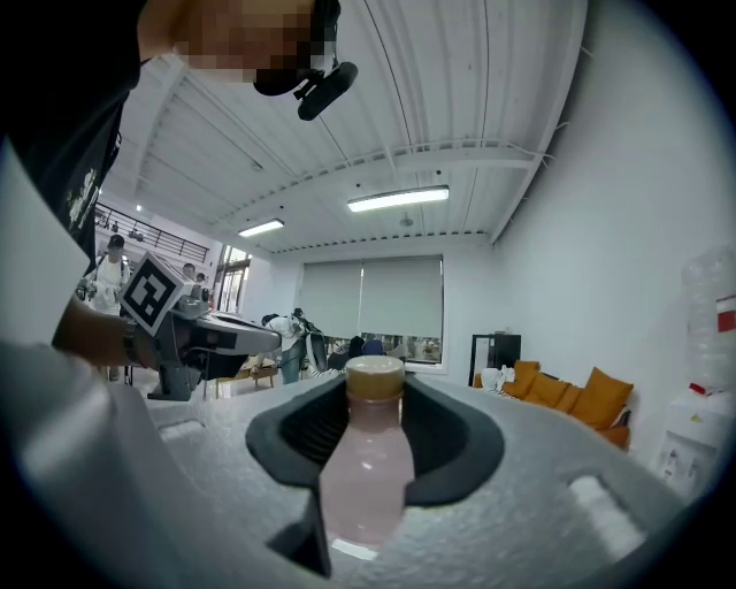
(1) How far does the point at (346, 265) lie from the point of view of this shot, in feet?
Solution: The point at (346, 265) lies at roughly 14.0 feet from the camera.
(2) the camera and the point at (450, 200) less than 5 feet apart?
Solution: No
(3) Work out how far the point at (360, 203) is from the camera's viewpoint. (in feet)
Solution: The range from the camera to the point at (360, 203) is 6.5 feet.
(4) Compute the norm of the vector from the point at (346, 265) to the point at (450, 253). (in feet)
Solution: A string stretched from the point at (346, 265) to the point at (450, 253) would measure 7.9 feet.
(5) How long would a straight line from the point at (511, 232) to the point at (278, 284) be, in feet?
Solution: The real-world distance between the point at (511, 232) and the point at (278, 284) is approximately 18.3 feet.
